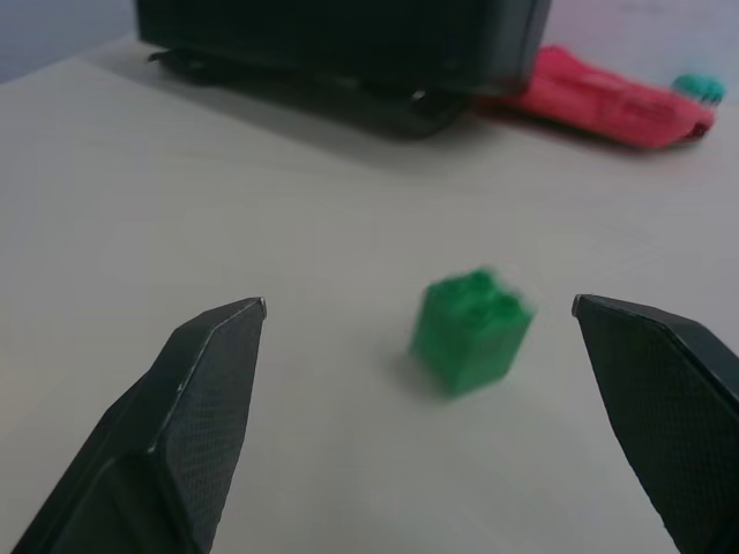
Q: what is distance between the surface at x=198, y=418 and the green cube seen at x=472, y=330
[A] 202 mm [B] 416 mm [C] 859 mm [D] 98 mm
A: [D] 98 mm
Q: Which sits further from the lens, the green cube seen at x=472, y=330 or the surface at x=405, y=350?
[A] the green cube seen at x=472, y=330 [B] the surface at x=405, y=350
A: [B] the surface at x=405, y=350
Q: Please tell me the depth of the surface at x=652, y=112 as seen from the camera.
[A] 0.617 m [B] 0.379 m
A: [B] 0.379 m
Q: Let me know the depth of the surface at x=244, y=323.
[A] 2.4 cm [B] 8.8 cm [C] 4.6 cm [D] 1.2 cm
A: [B] 8.8 cm
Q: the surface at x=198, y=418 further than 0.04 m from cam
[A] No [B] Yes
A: [B] Yes
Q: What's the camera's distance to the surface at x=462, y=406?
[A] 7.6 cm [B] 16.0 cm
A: [B] 16.0 cm
